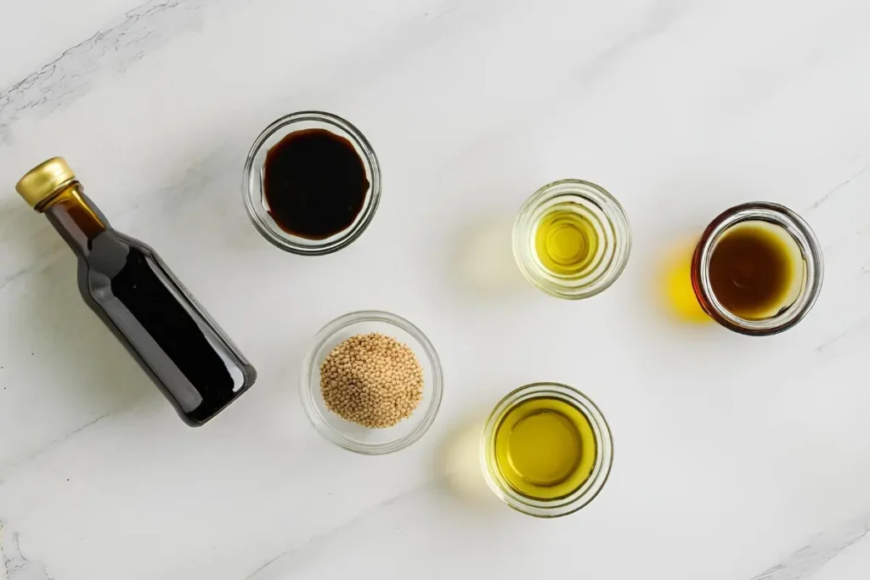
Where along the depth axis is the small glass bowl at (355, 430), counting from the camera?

622 mm or so.

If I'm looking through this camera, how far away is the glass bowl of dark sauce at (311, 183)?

I'd estimate 600 mm.

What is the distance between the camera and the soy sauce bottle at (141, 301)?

Depth: 572 mm.

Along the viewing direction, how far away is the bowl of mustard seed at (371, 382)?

I'd say 600 mm.

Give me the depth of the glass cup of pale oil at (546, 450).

I'd say 616 mm.

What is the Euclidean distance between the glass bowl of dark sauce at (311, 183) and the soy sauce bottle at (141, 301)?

I get 104 mm.

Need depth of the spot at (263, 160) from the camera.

Estimated at 608 mm.

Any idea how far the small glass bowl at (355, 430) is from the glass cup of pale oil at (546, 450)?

I'd say 101 mm.

